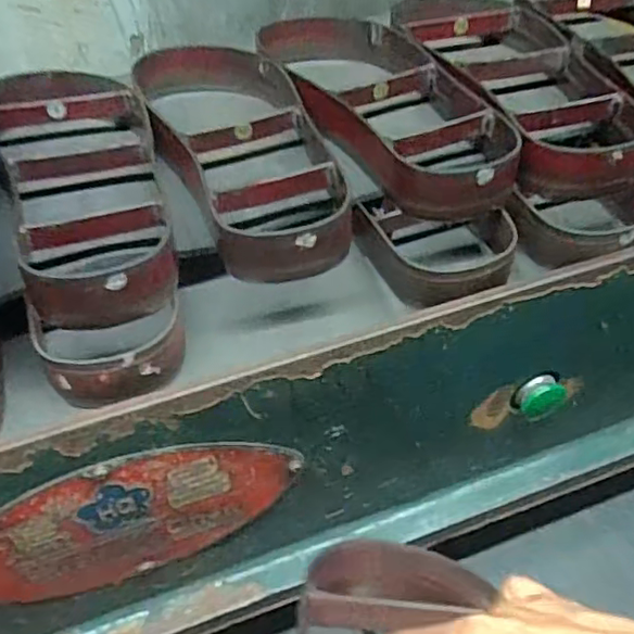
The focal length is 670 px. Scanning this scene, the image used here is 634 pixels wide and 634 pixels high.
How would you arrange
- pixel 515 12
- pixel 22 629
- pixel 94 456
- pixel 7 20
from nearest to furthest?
1. pixel 94 456
2. pixel 22 629
3. pixel 515 12
4. pixel 7 20

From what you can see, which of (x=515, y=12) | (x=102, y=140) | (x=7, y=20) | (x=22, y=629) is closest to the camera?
(x=22, y=629)

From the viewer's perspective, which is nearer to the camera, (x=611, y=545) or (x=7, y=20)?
(x=611, y=545)

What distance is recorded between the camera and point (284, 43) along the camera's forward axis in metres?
0.590

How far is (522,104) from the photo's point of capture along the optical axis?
1.849ft

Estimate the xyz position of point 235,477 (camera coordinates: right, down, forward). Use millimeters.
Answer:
(-54, 105, 438)

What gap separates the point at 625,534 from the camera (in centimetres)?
63.1

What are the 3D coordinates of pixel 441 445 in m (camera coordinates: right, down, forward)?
(0.095, 0.099, 0.511)

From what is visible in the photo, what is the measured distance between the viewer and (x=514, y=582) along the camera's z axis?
308mm

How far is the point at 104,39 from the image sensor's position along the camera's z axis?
1384 millimetres

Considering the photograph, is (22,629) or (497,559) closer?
(22,629)

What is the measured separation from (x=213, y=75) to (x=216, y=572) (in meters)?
0.407

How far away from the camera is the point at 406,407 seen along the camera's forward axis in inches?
18.04

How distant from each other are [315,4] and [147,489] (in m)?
1.313

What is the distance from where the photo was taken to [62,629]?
48.9 centimetres

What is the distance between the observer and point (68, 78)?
53.2 cm

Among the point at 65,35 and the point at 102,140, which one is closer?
the point at 102,140

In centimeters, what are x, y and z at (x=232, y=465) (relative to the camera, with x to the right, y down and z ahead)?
(-5.4, 9.6, 43.0)

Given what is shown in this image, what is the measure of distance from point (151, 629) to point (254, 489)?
0.143 metres

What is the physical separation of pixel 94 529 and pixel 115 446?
0.246 feet

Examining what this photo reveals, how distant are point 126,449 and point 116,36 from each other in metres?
1.244

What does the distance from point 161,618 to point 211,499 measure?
12.1 cm

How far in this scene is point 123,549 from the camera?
0.443 meters
